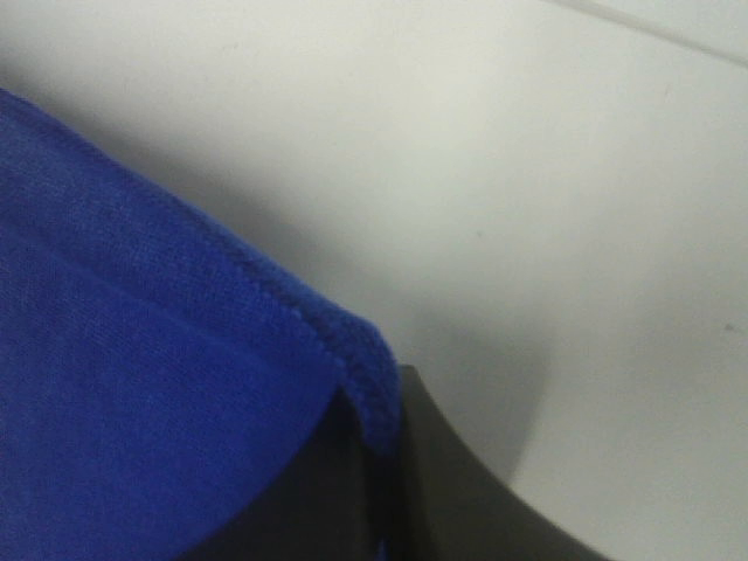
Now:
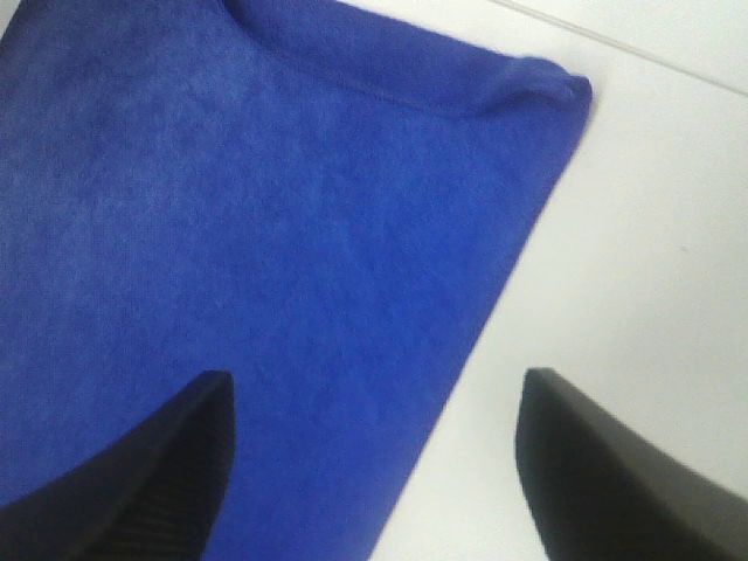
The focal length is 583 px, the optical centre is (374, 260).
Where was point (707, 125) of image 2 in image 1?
[729, 129]
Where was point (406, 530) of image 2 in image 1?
out of view
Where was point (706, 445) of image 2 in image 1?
out of view
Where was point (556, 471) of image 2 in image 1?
on the gripper
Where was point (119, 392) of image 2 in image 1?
out of view
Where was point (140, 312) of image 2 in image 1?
out of view
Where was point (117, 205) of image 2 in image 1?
out of view
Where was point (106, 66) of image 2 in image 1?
out of view
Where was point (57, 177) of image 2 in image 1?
out of view
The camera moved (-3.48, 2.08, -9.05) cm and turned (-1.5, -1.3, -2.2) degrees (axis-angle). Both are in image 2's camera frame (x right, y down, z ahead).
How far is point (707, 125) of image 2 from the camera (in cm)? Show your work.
Same point in image 1: (729, 129)
Lens distortion: small
Corrected for the turn = (729, 129) rotated by (1.5, 1.3, 2.2) degrees = (755, 125)
Shift in x = 755 - 707 = 48 px
Pixels from centre = 755 - 374 = 381 px
Depth = (focal length · move right - pixels from centre · move ahead) / shift = (583 · (-3.48) - 381 · (-9.05)) / 48 = (-2028.84 - (-3448.05)) / 48 = 1419.21 / 48 = 29.6 cm
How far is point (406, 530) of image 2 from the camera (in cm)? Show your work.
Same point in image 1: out of view, so can't triangulate
Depth by eye ≈ 29.4 cm
